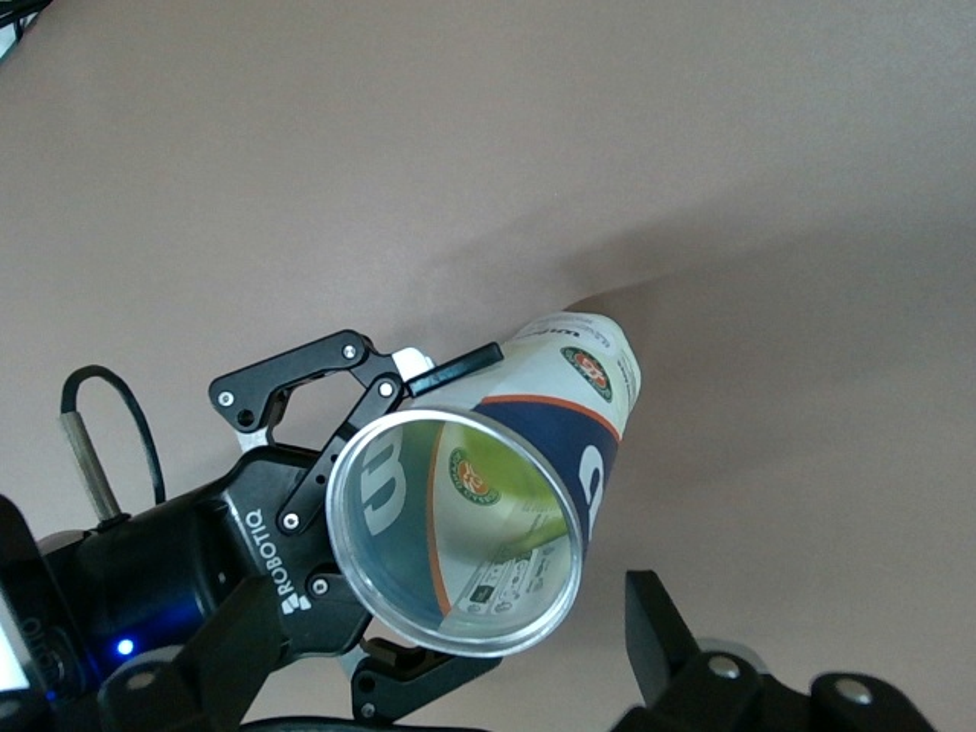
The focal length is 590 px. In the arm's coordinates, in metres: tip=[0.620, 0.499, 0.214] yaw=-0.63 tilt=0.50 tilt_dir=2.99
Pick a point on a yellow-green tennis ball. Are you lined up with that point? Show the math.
Yellow-green tennis ball: pixel (510, 485)
Where the gripper would land: (489, 536)
Error right in the picture ≈ 0.001 m
Error up in the picture ≈ 0.012 m
Picture right, in the arm's axes = (cos(yaw), sin(yaw)) = (cos(-0.63), sin(-0.63)) = (0.808, -0.589)
Picture up, in the arm's axes = (-sin(yaw), cos(yaw)) = (0.589, 0.808)
Move = error right * picture right + error up * picture up = 0.001 * (0.808, -0.589) + 0.012 * (0.589, 0.808) = (0.008, 0.009) m
Target = tip + move = (0.620, 0.499) + (0.008, 0.009) = (0.628, 0.508) m
Distance to move = sqrt(0.008^2 + 0.009^2) = 0.012 m
Lined up (within 0.02 m)? 0.012 < 0.02, so yes
